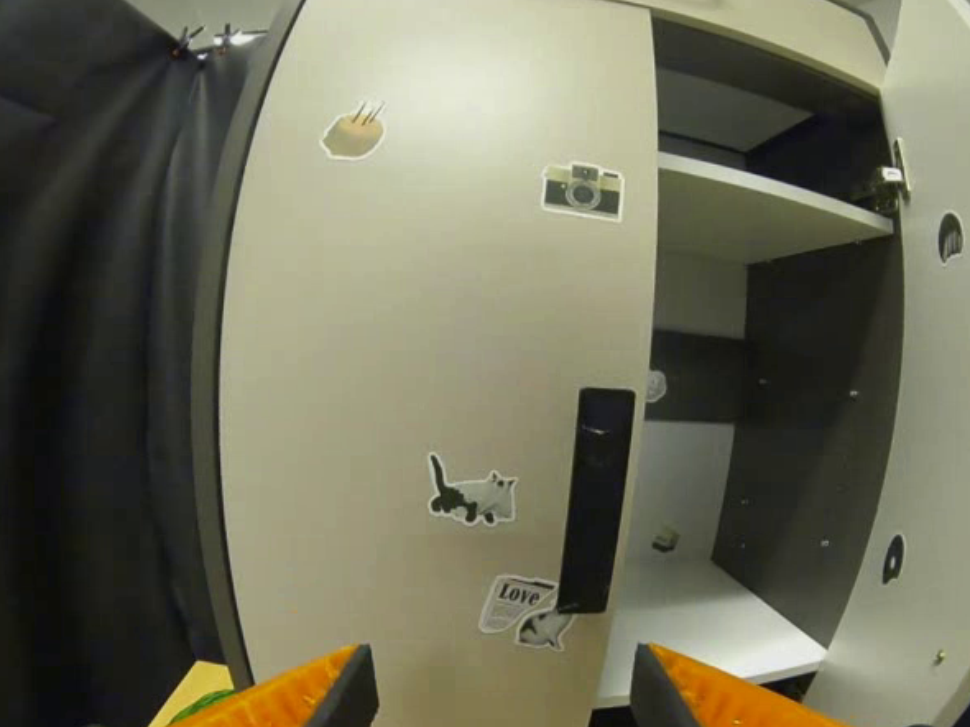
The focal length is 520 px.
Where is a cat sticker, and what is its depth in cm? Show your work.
Position in the image: (475, 500)
Edge pixels: (432, 484), (513, 506)
Size in pixels = √((513 - 432)² + (506 - 484)²) = 84 px
Real size ≈ 4.9 cm
Distance from the camera = focal length · real size / size in pixels = 520 · 4.9 / 84 = 30.3 cm
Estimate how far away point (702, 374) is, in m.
0.56
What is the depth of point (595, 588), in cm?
29.0
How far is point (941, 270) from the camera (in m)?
0.28
